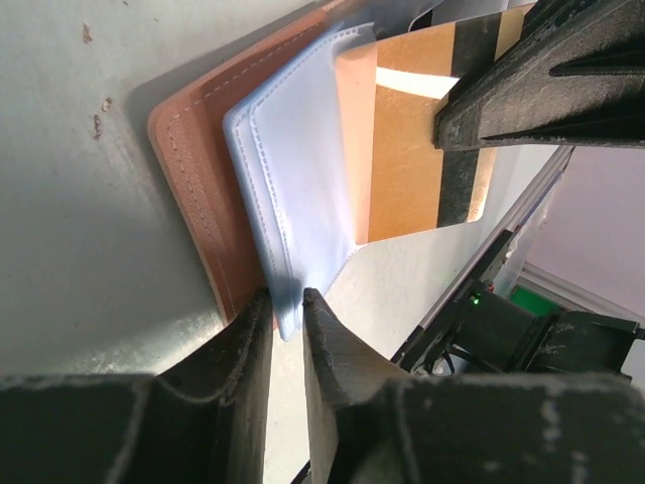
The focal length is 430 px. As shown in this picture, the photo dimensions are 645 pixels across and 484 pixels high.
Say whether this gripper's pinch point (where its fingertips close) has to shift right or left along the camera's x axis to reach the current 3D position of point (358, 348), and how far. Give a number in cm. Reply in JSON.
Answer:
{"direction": "right", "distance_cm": 2.0}

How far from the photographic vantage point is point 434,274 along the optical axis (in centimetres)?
33.6

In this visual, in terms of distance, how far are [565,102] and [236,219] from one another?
0.105m

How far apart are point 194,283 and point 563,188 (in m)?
0.650

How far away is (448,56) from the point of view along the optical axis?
133 mm

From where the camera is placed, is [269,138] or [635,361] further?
[635,361]

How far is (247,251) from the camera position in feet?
0.432

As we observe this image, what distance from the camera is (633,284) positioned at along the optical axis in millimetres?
665

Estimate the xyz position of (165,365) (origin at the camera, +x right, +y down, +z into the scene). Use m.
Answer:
(-0.048, 0.038, 0.130)

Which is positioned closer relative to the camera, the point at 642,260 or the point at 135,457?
the point at 135,457

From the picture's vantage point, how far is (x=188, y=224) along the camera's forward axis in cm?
10.8

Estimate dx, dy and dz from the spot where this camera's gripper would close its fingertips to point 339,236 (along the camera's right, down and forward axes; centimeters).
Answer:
(1.9, -2.0, 1.0)

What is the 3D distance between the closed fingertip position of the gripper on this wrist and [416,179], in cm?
6.4

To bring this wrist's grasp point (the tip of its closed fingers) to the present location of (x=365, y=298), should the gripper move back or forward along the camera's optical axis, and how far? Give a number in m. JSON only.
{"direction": "forward", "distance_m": 0.093}

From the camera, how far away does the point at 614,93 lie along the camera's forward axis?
133mm

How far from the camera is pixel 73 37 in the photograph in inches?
2.76

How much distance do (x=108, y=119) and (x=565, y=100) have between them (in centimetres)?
12.8

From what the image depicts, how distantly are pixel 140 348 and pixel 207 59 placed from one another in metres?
0.078

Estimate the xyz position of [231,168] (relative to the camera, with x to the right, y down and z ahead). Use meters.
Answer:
(-0.024, -0.019, 0.111)

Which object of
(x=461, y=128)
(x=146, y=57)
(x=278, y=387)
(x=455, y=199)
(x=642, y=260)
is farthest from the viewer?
(x=642, y=260)

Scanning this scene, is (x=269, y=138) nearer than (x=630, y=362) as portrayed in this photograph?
Yes

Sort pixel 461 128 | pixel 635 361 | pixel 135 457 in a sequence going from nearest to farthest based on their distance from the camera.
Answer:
pixel 135 457 → pixel 461 128 → pixel 635 361

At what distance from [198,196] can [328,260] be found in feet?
0.209

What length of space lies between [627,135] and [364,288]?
0.132m

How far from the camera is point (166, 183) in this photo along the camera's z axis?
100mm

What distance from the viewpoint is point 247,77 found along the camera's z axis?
0.102 metres

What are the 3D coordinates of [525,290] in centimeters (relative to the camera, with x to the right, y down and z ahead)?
(33.8, 8.2, 74.9)
